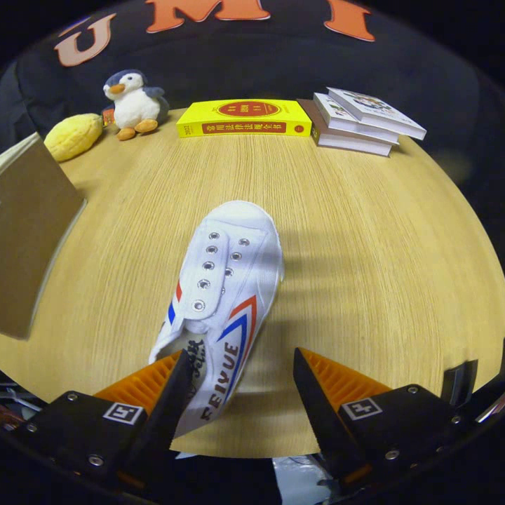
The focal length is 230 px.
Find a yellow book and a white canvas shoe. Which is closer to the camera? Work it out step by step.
Yellow book: pixel (243, 118), depth ≈ 34.5 cm
White canvas shoe: pixel (224, 280), depth ≈ 16.2 cm
Comparison: 16.2 < 34.5
Closer: white canvas shoe
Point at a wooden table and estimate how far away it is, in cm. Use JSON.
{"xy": [378, 266], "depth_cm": 22.5}
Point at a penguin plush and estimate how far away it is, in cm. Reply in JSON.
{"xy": [135, 104], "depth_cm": 35.0}
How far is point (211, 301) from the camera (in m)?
0.151
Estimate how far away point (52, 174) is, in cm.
20.7
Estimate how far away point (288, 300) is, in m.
0.213
